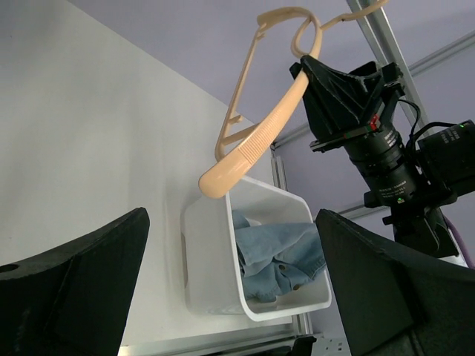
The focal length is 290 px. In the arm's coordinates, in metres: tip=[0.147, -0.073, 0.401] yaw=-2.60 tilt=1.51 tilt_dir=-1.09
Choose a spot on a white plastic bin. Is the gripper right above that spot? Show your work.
White plastic bin: pixel (215, 292)
Going straight down, the gripper lands at: (4, 314)
Gap right in the picture ≈ 0.274 m
Gap up in the picture ≈ 0.065 m
Picture right, in the arm's axes = (cos(yaw), sin(yaw)) = (cos(-2.60), sin(-2.60)) = (-0.857, -0.516)
Picture up, in the arm's axes = (-sin(yaw), cos(yaw)) = (0.516, -0.857)
Move = gap right * picture right + gap up * picture up = 0.274 * (-0.857, -0.516) + 0.065 * (0.516, -0.857) = (-0.201, -0.197) m
Target = tip + move = (0.147, -0.073) + (-0.201, -0.197) = (-0.054, -0.270) m
Length of the move = sqrt((-0.201)^2 + (-0.197)^2) = 0.281 m
Lined up (within 0.02 m)? 0.281 >= 0.02, so no
